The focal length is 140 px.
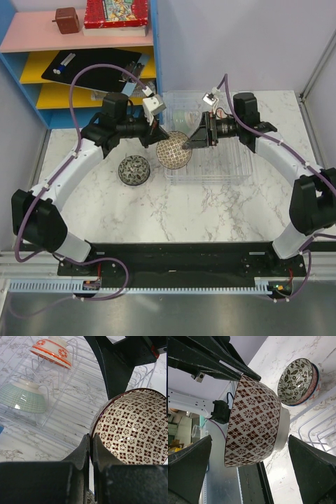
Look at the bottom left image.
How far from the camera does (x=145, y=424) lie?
0.579 feet

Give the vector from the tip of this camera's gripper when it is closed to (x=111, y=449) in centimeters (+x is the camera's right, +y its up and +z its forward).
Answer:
(2.5, -1.7, 1.7)

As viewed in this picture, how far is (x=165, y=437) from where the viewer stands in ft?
0.565

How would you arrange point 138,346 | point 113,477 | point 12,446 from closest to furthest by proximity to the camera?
1. point 113,477
2. point 138,346
3. point 12,446

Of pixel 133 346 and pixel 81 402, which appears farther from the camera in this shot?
pixel 81 402

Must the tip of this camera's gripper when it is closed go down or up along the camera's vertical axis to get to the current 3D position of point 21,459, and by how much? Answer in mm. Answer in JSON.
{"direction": "down", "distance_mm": 86}

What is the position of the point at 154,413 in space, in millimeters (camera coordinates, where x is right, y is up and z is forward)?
(91, 8, 172)

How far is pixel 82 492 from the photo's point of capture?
6.3 cm

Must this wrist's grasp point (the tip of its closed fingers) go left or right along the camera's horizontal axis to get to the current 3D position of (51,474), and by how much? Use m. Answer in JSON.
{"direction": "left", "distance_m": 0.017}

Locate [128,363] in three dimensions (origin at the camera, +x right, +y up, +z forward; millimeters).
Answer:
(68, 85, 203)

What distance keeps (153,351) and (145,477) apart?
18.8 centimetres

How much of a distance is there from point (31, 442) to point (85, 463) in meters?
0.347

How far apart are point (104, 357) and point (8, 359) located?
412mm

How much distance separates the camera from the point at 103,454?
0.292 feet

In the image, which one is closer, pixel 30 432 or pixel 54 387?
pixel 30 432

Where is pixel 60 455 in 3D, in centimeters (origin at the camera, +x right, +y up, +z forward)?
(-6.4, -9.7, 38.0)

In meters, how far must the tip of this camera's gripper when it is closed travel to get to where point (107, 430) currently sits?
0.027

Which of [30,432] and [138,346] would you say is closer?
[138,346]

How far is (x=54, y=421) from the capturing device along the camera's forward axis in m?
0.409

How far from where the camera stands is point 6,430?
1.308 ft

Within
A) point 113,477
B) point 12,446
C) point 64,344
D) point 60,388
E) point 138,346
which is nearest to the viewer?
point 113,477

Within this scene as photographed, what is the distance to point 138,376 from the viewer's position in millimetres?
459

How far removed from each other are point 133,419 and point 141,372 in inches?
14.22

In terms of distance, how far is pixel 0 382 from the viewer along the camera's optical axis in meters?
0.444

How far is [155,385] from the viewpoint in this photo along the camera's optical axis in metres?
0.451

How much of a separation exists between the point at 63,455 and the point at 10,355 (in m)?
0.381
